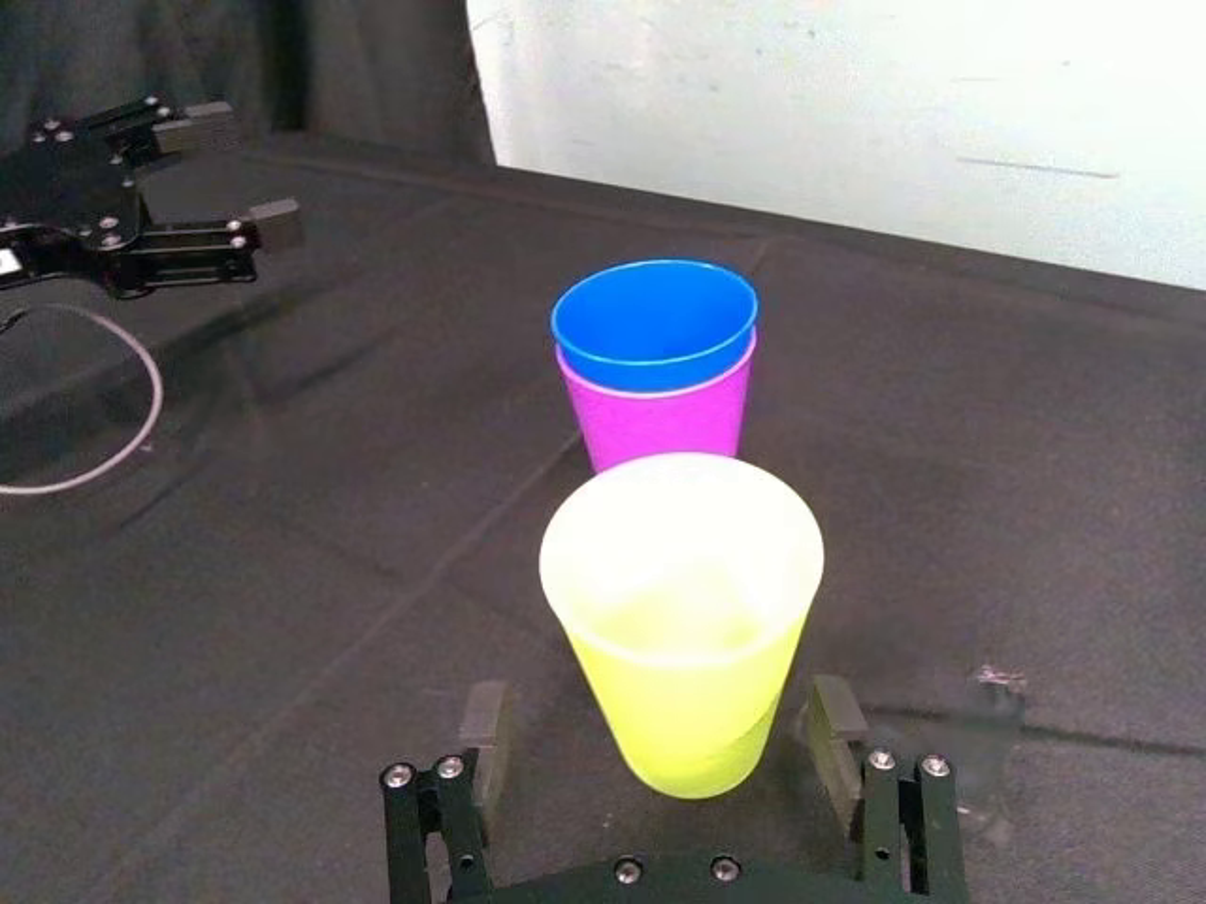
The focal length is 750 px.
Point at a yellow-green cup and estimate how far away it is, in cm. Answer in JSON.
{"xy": [684, 556], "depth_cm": 19.9}
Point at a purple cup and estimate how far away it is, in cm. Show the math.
Pixel: (698, 419)
Endpoints: (574, 410), (745, 395)
Apparent size = √((745 - 574)² + (410 - 395)²) = 172 px
Actual size ≈ 5.5 cm
Depth = focal length · actual size / apparent size = 750 · 5.5 / 172 = 24.0 cm
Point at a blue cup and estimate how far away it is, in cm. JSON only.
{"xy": [647, 324], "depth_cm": 26.5}
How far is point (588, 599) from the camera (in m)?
0.182
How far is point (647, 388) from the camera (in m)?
0.215
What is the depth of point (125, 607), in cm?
28.4
